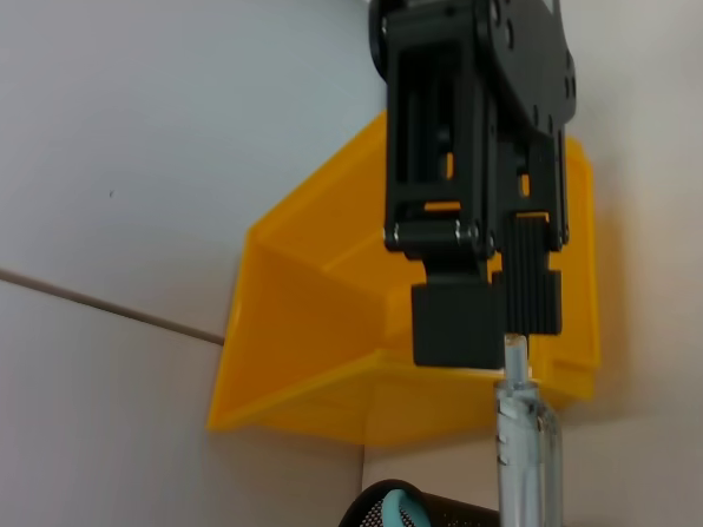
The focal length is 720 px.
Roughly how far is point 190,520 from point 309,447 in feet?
0.309

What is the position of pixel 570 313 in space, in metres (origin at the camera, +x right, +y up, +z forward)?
(0.096, -0.022, 0.317)

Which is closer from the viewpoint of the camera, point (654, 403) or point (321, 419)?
point (654, 403)

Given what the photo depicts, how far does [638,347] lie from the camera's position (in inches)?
13.19

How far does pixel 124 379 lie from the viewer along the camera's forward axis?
1.427ft

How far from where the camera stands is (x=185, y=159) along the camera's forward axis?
52.8 centimetres

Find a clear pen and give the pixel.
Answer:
(523,446)

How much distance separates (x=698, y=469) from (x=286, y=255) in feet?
0.958

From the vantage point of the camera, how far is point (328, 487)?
19.04 inches

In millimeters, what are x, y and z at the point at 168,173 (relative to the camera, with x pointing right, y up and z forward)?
(-131, 64, 514)

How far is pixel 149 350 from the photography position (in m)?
0.450

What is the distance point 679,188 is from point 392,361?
167 millimetres

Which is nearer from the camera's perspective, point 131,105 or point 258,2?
point 131,105

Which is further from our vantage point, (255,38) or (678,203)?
(255,38)

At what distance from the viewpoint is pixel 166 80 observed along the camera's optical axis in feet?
1.809

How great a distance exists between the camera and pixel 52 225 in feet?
1.471

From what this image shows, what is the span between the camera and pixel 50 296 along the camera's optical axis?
1.410 feet
